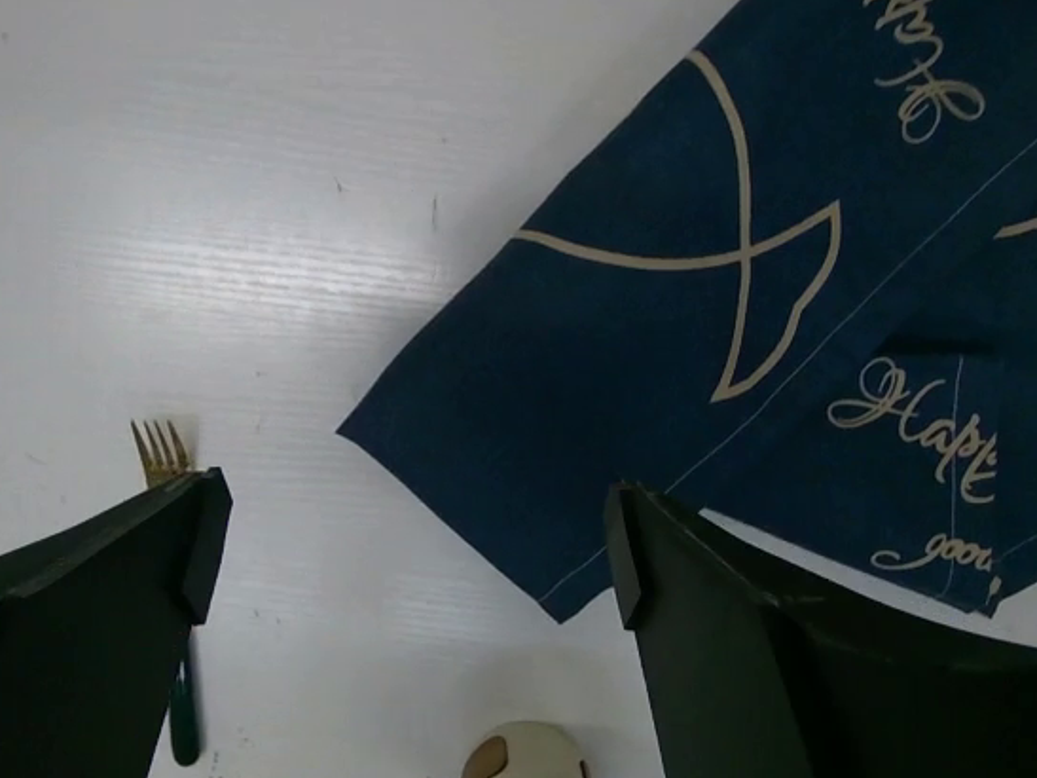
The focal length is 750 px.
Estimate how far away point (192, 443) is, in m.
0.367
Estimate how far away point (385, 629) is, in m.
0.382
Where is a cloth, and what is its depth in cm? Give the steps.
Location: (844, 147)
Edge pixels: (622, 126), (863, 363)
Size in pixels = √((863 - 622)² + (363 - 126)²) = 338 px
Real size ≈ 14.9 cm
Depth = focal length · real size / size in pixels = 750 · 14.9 / 338 = 33.1 cm
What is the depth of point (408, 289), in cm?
35.1
